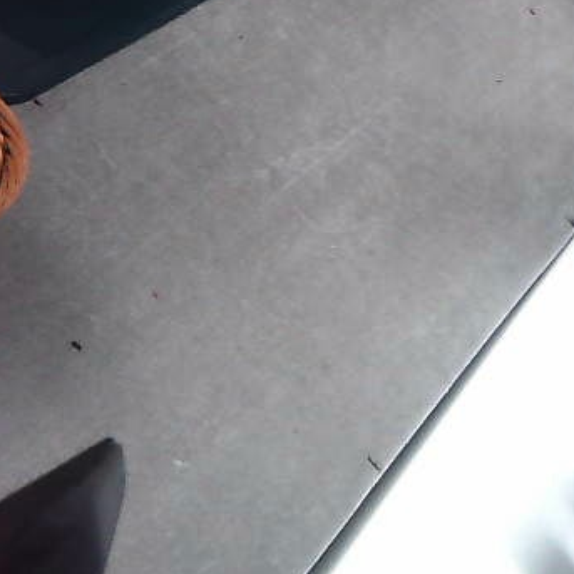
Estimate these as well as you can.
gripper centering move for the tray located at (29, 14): Left 6.8 inches, then up 2.3 inches.
